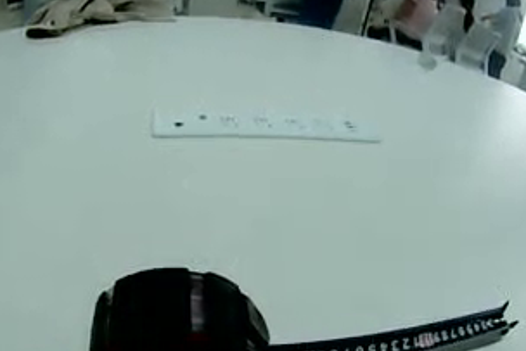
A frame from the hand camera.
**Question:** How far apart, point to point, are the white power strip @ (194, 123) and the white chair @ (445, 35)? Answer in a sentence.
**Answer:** The white power strip @ (194, 123) and the white chair @ (445, 35) sit about 311.9cm from each other.

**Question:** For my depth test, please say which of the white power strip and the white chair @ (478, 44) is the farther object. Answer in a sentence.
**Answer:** Ranking the white power strip and the white chair @ (478, 44) by depth, the farther comes out as the white chair.

